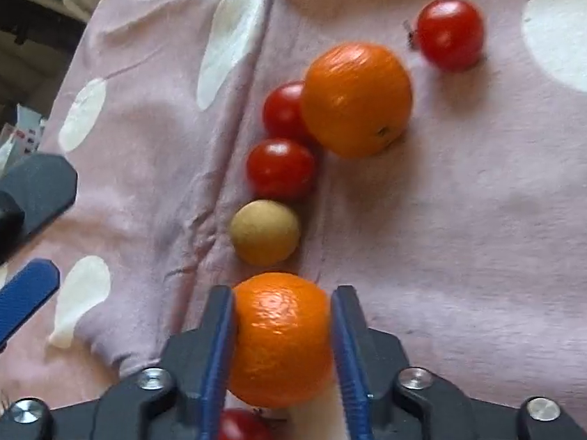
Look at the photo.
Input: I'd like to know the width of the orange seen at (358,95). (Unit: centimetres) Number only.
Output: 4.0
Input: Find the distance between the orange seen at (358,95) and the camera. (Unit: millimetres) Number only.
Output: 140
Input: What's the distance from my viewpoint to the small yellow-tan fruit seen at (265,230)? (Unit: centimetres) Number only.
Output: 15.9
